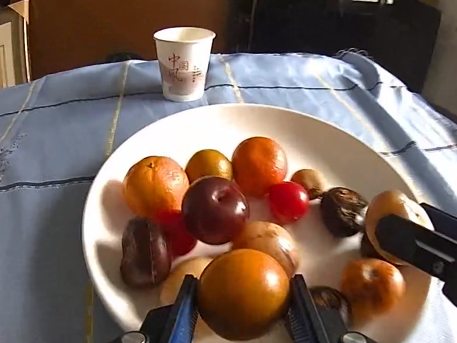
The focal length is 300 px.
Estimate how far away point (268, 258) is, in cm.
11.5
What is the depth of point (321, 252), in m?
0.22
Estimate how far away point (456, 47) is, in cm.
106.7
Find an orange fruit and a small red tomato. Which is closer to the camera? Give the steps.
Orange fruit: at (155, 184), depth ≈ 19.3 cm
Small red tomato: at (289, 199), depth ≈ 21.5 cm
Comparison: 19.3 < 21.5
Answer: orange fruit
